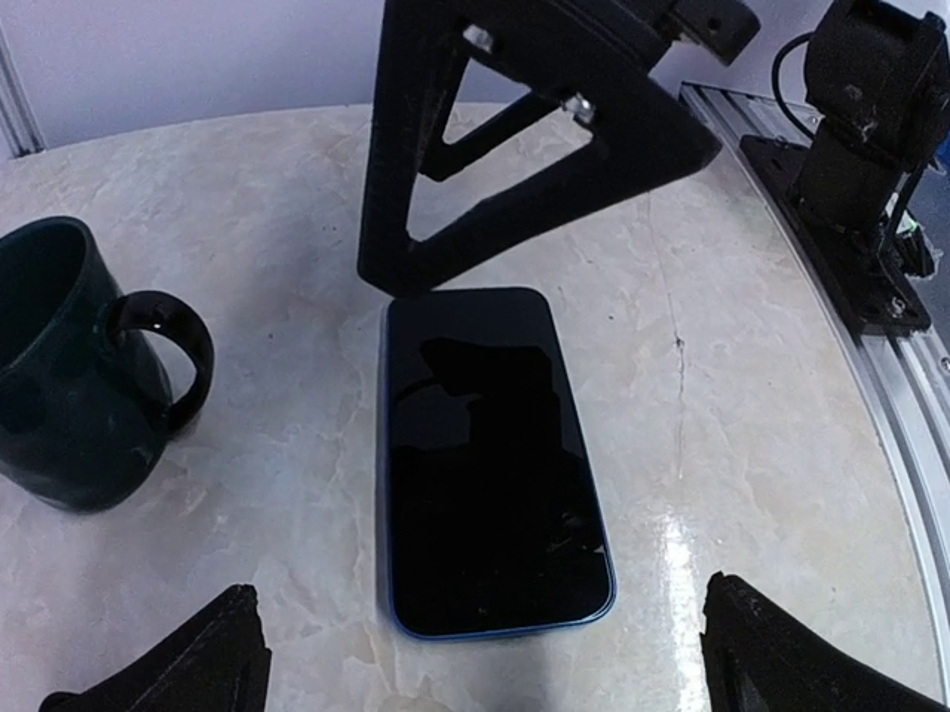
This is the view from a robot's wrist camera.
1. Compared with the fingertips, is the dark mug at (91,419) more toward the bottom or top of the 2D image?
The dark mug at (91,419) is nearer the top of the 2D image than the fingertips.
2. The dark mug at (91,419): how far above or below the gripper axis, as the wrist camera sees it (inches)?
Target offset 0.2 inches up.
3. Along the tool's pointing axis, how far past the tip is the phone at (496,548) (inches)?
Approx. 2.2 inches.
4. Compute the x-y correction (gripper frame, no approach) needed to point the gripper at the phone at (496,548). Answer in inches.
You'd move 0.2 inches to the right and 1.5 inches down.
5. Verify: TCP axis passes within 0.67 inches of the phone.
no
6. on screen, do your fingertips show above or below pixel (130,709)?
The fingertips appear above pixel (130,709) in the picture.
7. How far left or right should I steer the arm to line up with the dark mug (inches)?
5.1 inches to the left.
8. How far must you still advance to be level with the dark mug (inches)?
That'd be 2.2 inches.
